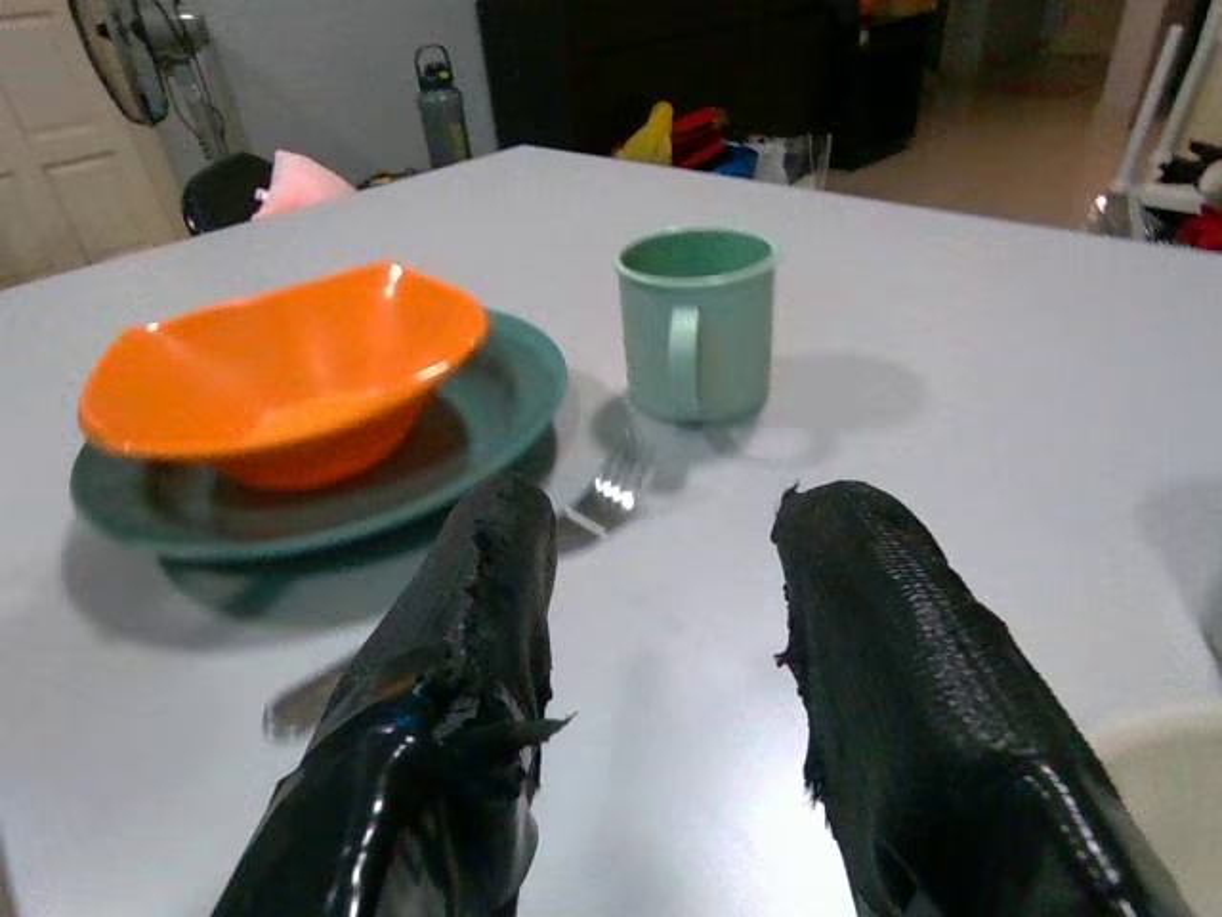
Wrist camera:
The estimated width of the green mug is 7.4 cm.
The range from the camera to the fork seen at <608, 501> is 34.2 cm.
